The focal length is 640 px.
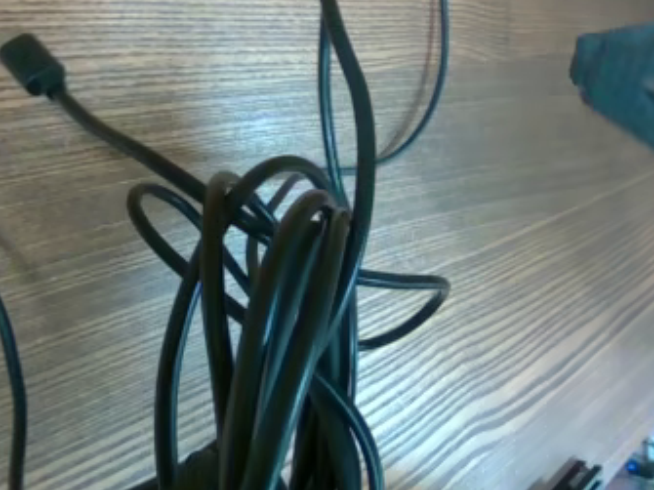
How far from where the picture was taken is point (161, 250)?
0.25 metres

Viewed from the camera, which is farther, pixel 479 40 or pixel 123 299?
pixel 479 40

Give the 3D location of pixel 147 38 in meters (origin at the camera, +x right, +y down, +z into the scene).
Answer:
(-0.069, -0.080, 0.238)

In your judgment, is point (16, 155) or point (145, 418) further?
point (145, 418)

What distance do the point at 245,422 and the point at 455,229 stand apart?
345 mm

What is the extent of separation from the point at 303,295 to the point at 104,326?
0.17 meters

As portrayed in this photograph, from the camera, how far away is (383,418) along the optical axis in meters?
0.36

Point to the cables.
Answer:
(274, 299)

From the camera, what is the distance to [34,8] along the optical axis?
0.672ft

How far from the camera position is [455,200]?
16.05 inches

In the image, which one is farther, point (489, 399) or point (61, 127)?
point (489, 399)

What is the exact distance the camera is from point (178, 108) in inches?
9.87

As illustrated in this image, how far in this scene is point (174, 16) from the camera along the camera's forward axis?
0.811ft

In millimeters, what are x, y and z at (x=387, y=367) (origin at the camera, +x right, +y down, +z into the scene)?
(33, 70, 365)

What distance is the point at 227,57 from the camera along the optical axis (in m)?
0.27

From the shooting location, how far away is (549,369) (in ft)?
1.72

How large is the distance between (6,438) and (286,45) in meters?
0.20

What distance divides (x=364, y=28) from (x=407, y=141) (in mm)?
67
